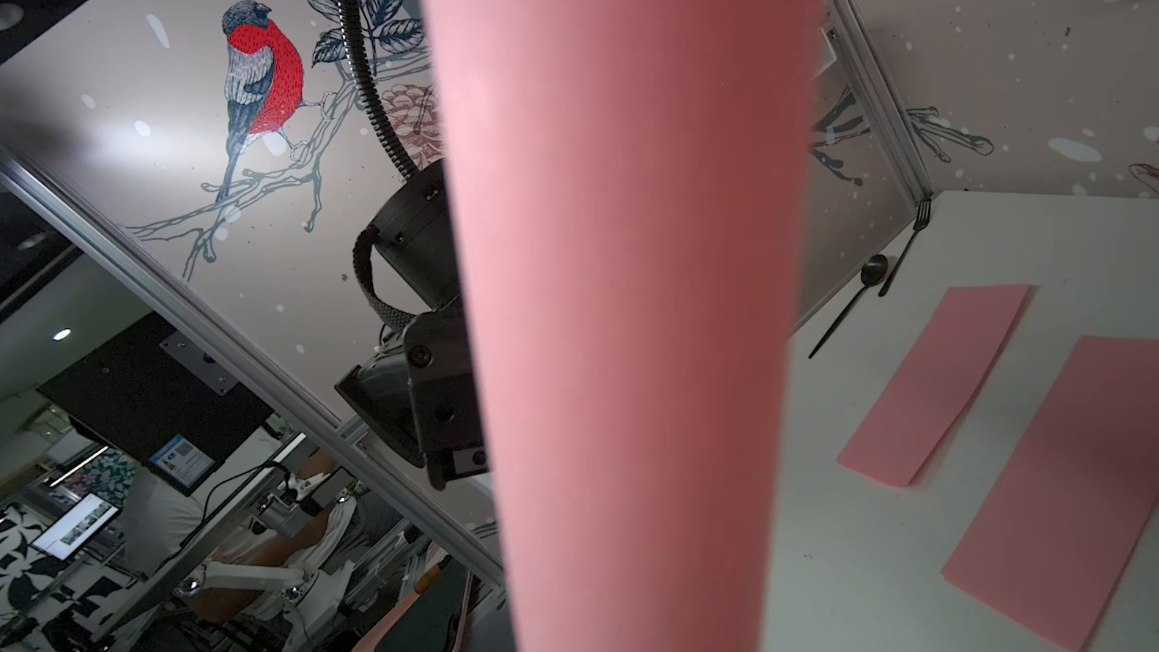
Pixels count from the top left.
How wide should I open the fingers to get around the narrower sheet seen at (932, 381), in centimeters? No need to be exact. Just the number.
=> 10
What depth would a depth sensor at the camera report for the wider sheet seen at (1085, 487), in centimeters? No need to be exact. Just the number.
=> 44
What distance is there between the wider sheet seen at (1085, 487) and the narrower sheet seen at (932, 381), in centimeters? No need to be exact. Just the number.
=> 19
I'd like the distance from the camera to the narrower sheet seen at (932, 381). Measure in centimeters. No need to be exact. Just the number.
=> 61
